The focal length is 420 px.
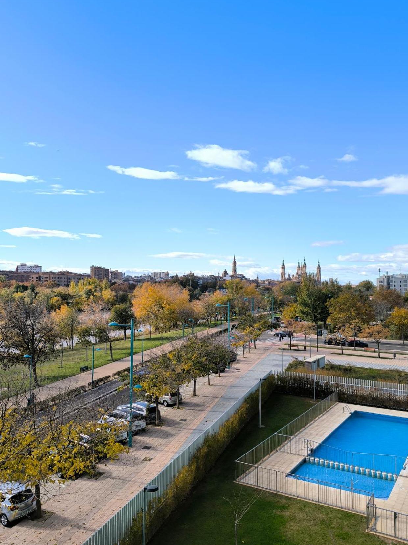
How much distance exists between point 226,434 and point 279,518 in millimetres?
6027

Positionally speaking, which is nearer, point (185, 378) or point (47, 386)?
point (185, 378)

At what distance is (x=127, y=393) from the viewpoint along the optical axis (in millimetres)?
29450

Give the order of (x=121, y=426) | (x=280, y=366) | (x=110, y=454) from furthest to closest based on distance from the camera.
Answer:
(x=280, y=366) > (x=121, y=426) > (x=110, y=454)

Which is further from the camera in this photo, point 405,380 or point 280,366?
point 280,366

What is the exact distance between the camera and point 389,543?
12764 mm

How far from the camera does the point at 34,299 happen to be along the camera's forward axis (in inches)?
2520

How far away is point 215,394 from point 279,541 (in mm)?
17136

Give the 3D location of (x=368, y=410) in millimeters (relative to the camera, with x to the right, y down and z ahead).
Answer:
(10544, 8920, 26805)

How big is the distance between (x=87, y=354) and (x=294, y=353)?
22130 mm

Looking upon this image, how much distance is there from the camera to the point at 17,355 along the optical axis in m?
31.7

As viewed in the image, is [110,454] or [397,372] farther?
[397,372]

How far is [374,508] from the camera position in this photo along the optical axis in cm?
1391

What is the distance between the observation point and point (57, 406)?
16958 mm

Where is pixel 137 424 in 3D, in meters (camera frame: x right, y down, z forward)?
(-3.51, 8.08, 22.32)

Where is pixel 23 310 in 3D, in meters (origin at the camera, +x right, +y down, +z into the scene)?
(-13.65, 2.96, 32.16)

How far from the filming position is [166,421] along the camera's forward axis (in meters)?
24.3

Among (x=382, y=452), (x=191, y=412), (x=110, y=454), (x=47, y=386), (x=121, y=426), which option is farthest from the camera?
(x=47, y=386)

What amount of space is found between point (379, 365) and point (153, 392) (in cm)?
2449

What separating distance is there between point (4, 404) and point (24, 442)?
1.68m

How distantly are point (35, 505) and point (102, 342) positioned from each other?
3831 cm

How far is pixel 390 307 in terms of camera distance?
65.8 m

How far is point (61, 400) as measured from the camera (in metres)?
18.2
